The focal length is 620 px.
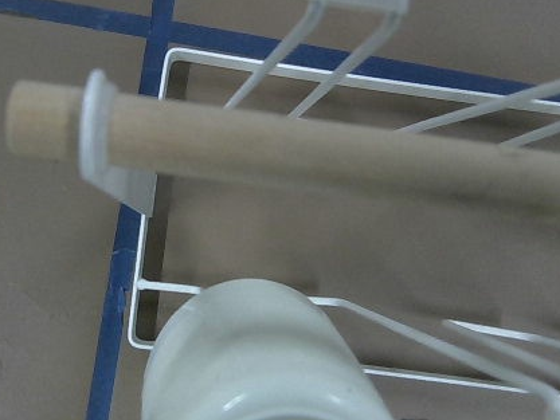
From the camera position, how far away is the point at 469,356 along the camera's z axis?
292 millimetres

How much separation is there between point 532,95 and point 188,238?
17.0 centimetres

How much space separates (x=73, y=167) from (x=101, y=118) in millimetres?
181

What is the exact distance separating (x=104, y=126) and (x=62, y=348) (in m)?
0.193

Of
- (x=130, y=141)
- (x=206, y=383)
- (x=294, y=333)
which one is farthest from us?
(x=294, y=333)

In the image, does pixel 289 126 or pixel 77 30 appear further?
pixel 77 30

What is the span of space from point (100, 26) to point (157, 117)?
196mm

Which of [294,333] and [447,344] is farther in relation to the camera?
[447,344]

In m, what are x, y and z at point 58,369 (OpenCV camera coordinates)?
(-0.098, 0.071, 0.268)

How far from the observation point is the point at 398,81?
0.292 meters

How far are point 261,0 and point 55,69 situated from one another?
0.099m

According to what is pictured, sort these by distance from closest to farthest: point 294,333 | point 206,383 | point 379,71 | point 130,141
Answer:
point 130,141, point 206,383, point 294,333, point 379,71

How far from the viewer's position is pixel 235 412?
0.126 meters

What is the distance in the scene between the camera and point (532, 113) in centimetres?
30.4

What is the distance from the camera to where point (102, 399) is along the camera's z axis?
0.270 metres

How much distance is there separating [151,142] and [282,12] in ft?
0.666

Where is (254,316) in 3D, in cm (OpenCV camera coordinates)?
(-0.7, 3.0, 17.6)

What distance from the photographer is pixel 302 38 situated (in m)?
0.292

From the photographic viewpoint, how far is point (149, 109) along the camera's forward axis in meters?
0.107

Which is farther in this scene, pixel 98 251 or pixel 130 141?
pixel 98 251

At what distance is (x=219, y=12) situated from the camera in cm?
28.8

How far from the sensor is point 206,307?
0.648 ft

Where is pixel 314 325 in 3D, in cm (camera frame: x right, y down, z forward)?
(1.1, 3.5, 19.1)
